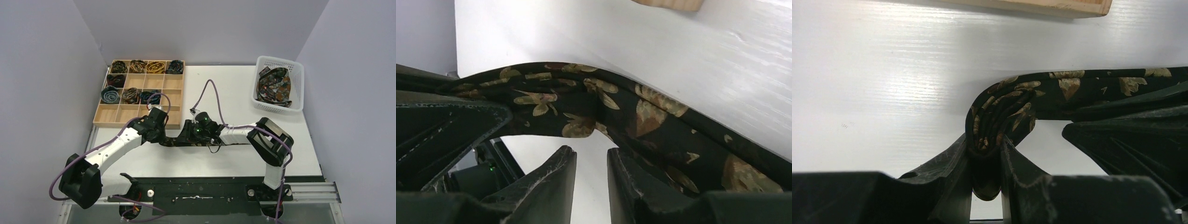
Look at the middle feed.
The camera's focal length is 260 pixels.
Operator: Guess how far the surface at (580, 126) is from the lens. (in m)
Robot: 0.177 m
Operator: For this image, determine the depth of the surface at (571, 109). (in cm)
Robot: 17.0 cm
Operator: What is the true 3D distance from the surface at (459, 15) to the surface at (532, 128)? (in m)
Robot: 0.362 m
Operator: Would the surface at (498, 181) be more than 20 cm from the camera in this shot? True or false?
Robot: True
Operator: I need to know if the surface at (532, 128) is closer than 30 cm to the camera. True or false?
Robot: True
